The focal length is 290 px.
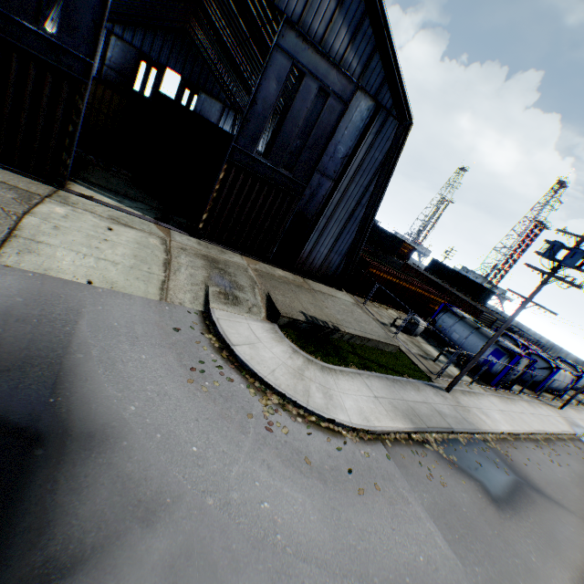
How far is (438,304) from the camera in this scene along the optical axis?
29172 millimetres

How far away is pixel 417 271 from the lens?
130 feet

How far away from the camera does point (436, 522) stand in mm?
7691

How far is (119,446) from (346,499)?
203 inches

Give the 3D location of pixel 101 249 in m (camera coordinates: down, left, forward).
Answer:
(-1.48, 6.66, 10.22)

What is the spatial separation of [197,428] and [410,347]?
1626cm

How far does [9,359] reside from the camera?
5.86m

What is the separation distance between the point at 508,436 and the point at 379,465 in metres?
11.1

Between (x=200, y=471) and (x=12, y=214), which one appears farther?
(x=12, y=214)

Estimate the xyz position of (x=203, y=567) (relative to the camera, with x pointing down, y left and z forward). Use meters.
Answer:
(4.30, 1.39, 4.56)

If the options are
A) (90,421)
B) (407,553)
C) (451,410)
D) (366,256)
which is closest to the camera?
(90,421)

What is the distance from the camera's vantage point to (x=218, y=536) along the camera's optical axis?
5016 mm

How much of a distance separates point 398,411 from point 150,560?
9340mm

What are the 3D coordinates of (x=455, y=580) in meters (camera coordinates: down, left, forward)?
(6.43, -3.64, 6.50)

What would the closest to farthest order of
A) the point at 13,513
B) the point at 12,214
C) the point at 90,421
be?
the point at 13,513
the point at 90,421
the point at 12,214

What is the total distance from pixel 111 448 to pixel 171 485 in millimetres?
1293

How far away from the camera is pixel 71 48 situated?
10625mm

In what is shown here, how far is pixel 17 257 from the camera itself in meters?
8.38

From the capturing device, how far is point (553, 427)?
1969 cm

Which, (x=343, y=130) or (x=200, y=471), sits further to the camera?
(x=343, y=130)

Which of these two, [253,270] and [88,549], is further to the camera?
[253,270]

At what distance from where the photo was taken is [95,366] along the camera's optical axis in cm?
670

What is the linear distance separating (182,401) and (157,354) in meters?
1.68
